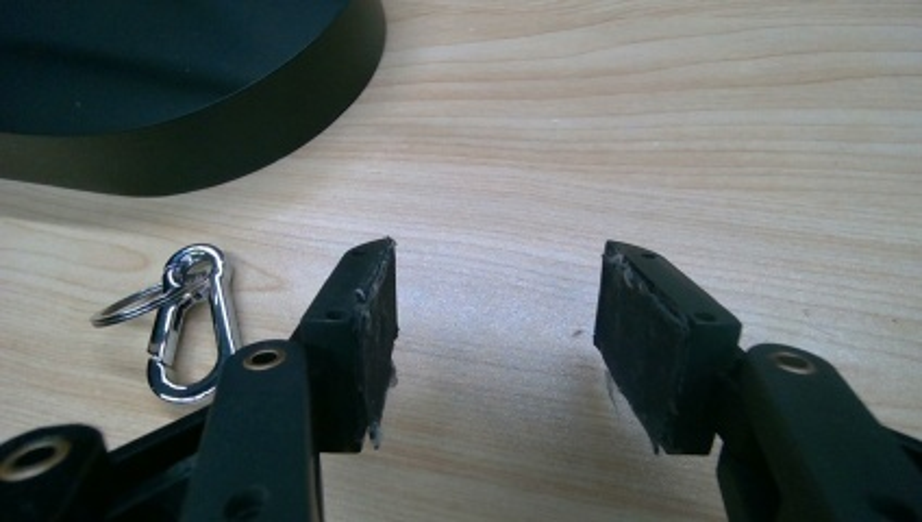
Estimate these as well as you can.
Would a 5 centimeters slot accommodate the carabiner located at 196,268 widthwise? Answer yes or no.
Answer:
yes
